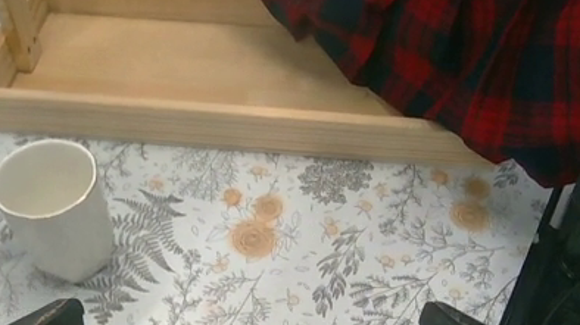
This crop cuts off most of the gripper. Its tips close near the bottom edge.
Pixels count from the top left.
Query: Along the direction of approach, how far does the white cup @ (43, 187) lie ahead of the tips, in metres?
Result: 0.262 m
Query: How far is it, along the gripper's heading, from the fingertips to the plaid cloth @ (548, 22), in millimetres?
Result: 323 mm
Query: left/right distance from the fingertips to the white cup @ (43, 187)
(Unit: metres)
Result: 0.178 m to the left
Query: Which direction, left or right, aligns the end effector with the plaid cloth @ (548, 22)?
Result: right
